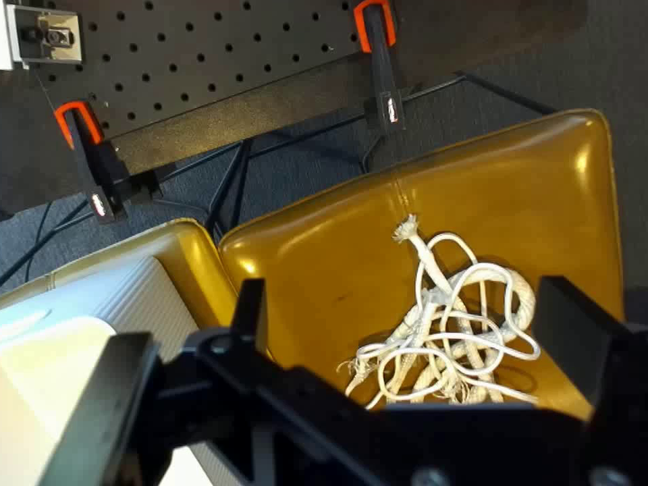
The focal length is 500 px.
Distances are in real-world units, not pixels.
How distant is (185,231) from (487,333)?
391 mm

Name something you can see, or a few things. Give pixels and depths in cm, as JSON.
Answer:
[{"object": "dark perforated table", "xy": [187, 61], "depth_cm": 43.7}]

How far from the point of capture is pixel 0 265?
4.490 ft

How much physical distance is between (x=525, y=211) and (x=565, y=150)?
0.077 metres

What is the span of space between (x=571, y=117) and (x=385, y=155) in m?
0.749

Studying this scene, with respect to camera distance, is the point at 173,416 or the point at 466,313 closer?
the point at 173,416

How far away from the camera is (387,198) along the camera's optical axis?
57.1cm

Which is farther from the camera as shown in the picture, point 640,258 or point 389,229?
point 640,258

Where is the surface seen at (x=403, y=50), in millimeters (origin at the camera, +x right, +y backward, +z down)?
(71, -440, -171)

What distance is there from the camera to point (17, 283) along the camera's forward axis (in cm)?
141.2

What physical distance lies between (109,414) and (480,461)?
6.5 cm

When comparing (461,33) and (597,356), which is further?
(461,33)

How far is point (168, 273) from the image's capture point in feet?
1.929

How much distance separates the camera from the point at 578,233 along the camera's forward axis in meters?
0.581

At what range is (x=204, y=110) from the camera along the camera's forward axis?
1.509 ft

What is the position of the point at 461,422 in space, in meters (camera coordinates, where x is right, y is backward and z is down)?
(0.025, -0.091, 0.033)

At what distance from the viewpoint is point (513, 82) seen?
47.56 inches

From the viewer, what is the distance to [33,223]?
1337 mm
